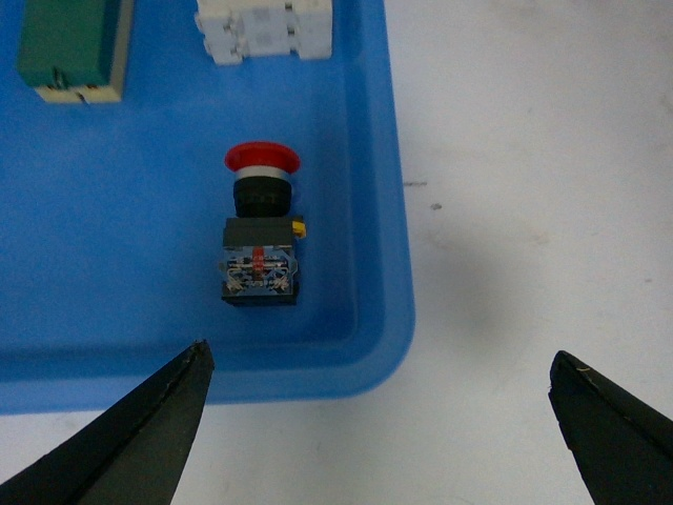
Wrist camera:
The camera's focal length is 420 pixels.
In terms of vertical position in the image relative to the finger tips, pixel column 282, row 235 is further up.
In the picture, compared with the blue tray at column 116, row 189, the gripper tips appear lower.
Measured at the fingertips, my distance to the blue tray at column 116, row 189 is 20 centimetres.
